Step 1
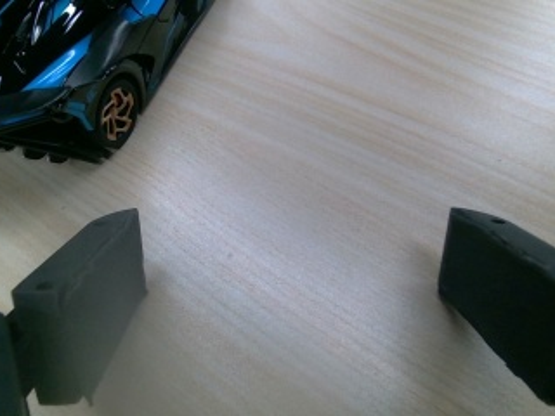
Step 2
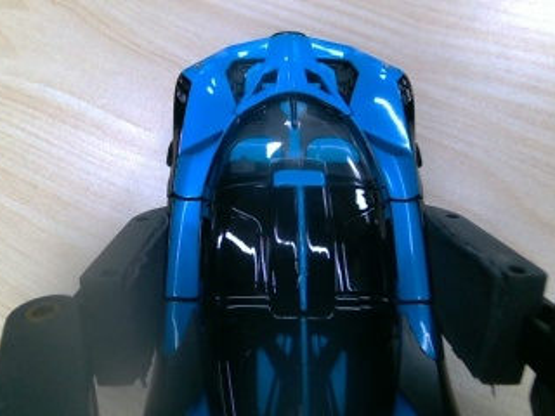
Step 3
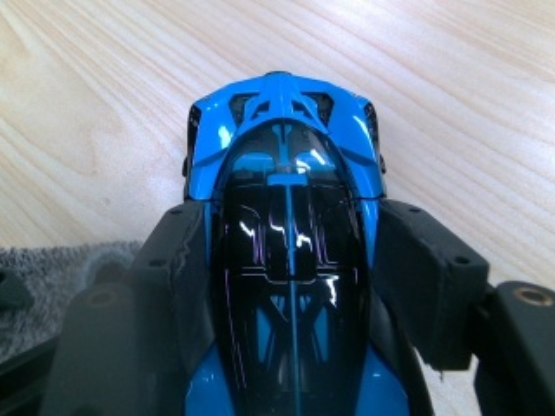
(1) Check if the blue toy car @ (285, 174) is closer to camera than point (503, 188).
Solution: Yes
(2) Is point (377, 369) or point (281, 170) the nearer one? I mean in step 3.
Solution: Depth-wise, of point (377, 369) and point (281, 170), the nearer is point (377, 369).
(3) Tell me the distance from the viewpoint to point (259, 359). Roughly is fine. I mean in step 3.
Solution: The picture puts point (259, 359) at a depth of 9 cm.
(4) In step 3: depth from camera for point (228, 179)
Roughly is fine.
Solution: Point (228, 179) appears at a camera distance of 12 cm.
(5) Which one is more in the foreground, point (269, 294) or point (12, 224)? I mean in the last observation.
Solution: Measured from the camera, the closer of point (269, 294) and point (12, 224) is point (269, 294).
